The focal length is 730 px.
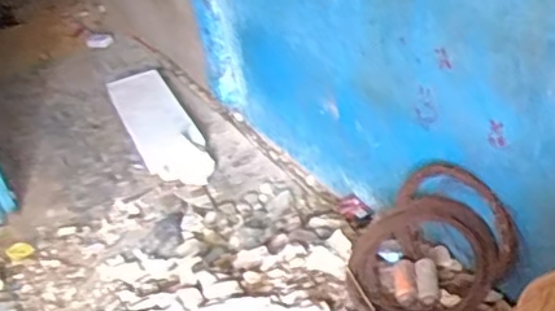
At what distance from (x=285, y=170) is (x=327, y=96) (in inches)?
16.10

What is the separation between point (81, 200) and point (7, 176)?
0.687ft

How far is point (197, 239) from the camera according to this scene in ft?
6.494

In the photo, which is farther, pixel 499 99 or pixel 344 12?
pixel 344 12

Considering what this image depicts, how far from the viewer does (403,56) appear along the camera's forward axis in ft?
4.996

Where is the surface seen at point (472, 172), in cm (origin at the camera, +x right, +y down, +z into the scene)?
(41.2, 3.6, 150.1)

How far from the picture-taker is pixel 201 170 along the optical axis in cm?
228.5

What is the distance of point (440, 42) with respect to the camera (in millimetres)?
1392

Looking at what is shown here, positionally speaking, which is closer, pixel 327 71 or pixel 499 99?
pixel 499 99

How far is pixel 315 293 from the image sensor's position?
1.542m

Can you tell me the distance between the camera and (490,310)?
145.8cm

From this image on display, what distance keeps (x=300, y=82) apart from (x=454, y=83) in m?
0.664

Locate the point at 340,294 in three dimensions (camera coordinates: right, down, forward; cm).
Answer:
(13.4, 29.7, 153.7)

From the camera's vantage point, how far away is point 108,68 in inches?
112.97

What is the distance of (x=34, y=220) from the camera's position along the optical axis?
84.94 inches

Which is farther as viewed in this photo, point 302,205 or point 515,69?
point 302,205

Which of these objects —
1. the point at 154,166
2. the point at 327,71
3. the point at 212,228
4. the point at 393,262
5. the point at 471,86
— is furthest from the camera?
the point at 154,166

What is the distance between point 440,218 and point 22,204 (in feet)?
4.094

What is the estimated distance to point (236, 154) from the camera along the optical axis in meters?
2.337

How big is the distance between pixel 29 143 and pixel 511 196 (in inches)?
63.20

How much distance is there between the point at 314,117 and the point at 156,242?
0.543m

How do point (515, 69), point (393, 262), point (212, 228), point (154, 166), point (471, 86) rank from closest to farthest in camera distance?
point (515, 69), point (471, 86), point (393, 262), point (212, 228), point (154, 166)

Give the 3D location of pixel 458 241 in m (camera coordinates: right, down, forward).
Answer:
(0.405, 0.193, 1.590)
